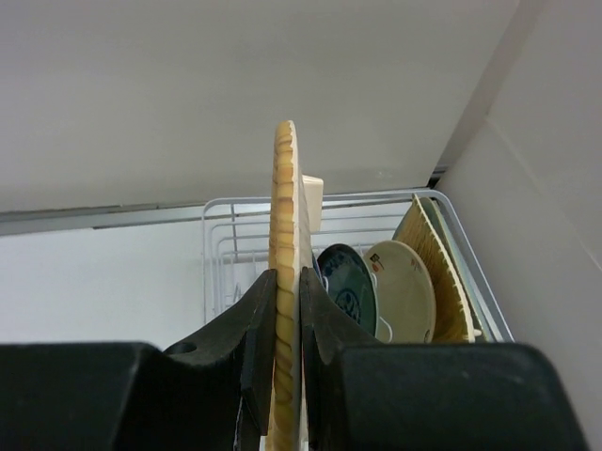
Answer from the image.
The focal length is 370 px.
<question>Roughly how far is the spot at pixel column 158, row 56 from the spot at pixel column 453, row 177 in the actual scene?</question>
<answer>48.2 cm</answer>
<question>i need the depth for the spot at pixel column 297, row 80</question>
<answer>44.7 cm</answer>
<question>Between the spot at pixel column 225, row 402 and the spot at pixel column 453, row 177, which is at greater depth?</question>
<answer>The spot at pixel column 453, row 177</answer>
